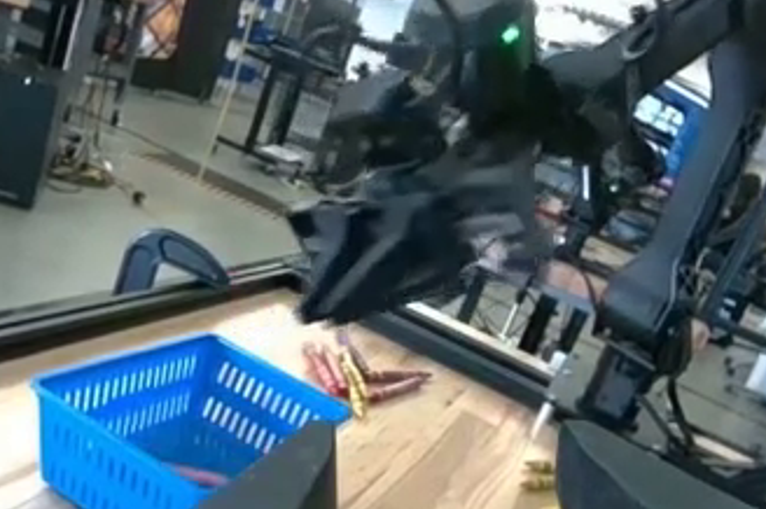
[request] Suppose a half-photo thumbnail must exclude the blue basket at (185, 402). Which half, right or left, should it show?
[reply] right
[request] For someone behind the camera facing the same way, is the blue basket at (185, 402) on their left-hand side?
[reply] yes
